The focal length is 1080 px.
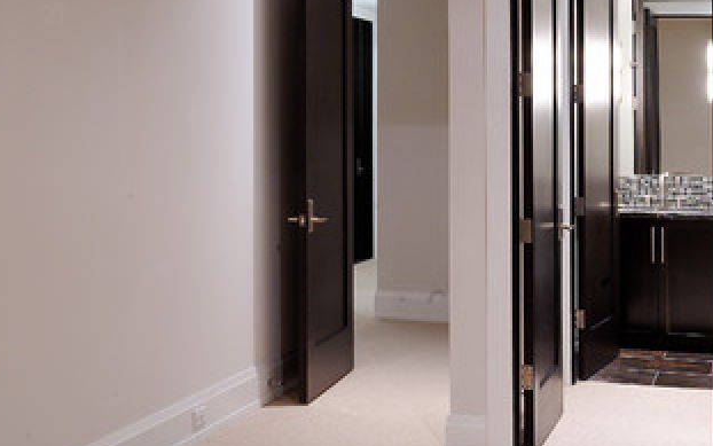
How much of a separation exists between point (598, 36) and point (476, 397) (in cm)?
240

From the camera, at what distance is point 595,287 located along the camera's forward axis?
18.7 feet

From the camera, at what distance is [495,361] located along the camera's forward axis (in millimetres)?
4205

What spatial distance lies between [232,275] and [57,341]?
1.30 m

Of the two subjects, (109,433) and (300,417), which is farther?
(300,417)

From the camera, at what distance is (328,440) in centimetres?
457

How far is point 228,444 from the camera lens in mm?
4535

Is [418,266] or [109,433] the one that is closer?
[109,433]

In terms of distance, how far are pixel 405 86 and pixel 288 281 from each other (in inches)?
106

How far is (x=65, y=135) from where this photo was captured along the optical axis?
144 inches

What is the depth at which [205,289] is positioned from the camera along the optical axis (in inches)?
183

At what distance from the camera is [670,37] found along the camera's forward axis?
645 cm

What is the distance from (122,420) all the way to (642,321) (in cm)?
329

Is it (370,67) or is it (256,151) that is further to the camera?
(370,67)

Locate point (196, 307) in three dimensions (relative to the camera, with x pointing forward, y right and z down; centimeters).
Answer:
(458, -67, 35)

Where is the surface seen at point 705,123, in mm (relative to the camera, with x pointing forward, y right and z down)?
(6349, 2079, -593)

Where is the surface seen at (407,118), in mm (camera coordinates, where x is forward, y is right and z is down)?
(7725, 368, -753)

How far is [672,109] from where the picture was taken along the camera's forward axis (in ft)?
21.1

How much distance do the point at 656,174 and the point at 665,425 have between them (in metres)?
2.12

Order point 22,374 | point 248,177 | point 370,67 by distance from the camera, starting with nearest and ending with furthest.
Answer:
point 22,374 → point 248,177 → point 370,67

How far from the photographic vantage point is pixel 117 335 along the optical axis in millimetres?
4018

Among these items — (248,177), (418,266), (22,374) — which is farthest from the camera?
(418,266)

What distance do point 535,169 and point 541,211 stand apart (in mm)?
206
